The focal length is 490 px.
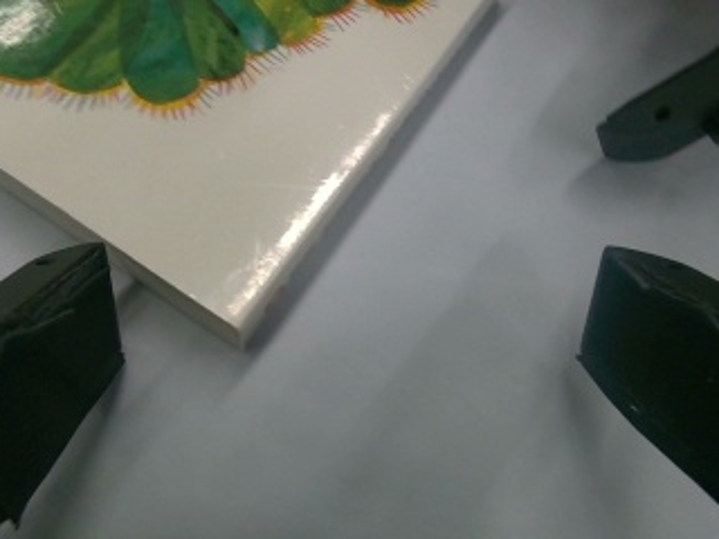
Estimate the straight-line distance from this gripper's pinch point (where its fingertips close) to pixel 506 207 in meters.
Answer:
0.042

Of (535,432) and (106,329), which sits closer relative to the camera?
(106,329)

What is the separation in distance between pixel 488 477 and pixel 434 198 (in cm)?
6.2

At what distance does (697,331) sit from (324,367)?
0.062m

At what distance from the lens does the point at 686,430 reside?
0.238ft

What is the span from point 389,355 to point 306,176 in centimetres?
4.0

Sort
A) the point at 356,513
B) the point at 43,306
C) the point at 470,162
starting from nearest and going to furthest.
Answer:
the point at 43,306 < the point at 356,513 < the point at 470,162

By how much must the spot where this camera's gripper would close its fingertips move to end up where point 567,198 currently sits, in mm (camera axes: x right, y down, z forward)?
(51, -25, 11)

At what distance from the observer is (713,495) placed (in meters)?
0.070

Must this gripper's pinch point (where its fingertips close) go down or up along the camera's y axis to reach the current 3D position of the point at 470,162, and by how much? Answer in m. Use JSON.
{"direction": "up", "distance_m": 0.034}

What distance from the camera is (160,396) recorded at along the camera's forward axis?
91 millimetres

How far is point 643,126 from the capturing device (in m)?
0.114

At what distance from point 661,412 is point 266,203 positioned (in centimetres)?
7.2

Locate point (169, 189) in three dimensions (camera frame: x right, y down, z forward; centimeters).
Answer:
(-3.5, -1.4, 8.6)

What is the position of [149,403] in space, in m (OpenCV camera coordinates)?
(-0.040, 0.026, 0.090)

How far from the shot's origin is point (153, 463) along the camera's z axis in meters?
0.087

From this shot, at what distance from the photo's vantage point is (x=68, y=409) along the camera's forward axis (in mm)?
69

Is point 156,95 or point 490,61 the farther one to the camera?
point 490,61

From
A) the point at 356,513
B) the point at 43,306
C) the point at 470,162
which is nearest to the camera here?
the point at 43,306

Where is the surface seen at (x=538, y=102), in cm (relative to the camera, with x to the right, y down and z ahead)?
(4.8, -4.5, 13.5)

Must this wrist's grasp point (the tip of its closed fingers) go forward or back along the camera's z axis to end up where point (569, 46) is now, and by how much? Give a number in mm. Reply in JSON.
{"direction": "forward", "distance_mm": 32}

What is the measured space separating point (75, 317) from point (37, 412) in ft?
0.046

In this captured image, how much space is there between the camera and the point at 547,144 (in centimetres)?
13.0

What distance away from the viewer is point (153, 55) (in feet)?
0.313

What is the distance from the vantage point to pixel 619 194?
12.8 centimetres

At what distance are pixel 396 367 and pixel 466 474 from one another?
0.024 meters

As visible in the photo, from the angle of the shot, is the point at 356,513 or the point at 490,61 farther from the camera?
the point at 490,61
